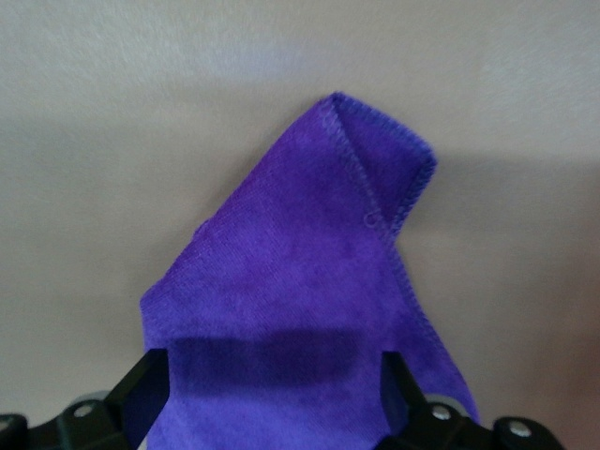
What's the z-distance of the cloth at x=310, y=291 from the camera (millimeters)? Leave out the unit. 157
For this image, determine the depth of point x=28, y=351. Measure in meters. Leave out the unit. 0.180
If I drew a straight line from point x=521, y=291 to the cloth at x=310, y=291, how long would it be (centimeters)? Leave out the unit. 10.0
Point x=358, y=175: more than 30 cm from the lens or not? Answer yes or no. no
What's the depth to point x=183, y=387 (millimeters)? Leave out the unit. 163
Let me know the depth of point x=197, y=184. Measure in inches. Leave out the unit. 6.1
